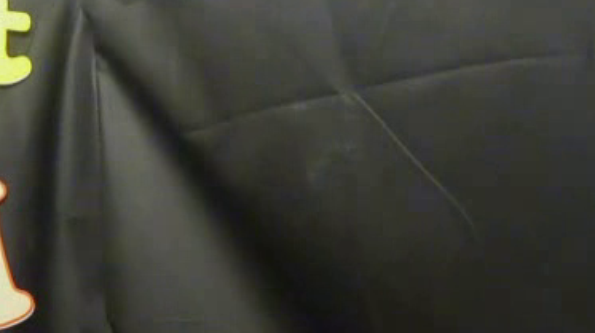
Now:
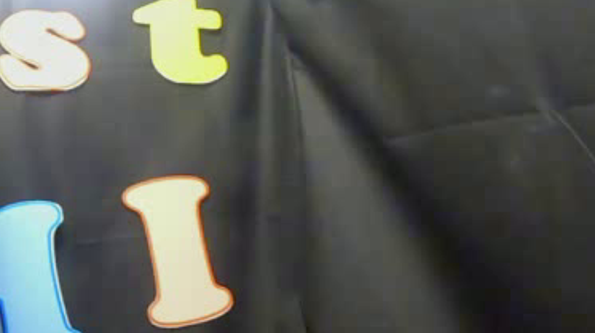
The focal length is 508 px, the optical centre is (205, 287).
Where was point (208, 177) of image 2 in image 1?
[5, 178]
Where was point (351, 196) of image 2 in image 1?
[150, 192]
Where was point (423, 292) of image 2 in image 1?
[227, 282]
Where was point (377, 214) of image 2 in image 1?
[176, 208]
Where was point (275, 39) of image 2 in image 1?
[82, 40]
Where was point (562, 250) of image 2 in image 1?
[368, 224]
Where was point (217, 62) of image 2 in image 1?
[22, 64]
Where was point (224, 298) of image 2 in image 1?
[25, 303]
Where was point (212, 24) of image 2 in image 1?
[22, 26]
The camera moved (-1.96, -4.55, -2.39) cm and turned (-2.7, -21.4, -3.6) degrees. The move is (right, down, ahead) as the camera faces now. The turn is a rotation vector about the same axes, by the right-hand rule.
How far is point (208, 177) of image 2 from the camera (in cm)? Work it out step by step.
Match in image 1: (5, 178)
Lens distortion: too large to triangulate
Depth by eye ≈ 99.6 cm
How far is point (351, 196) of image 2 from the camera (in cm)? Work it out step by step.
Match in image 1: (150, 192)
Lens distortion: too large to triangulate
Depth by eye ≈ 90.0 cm
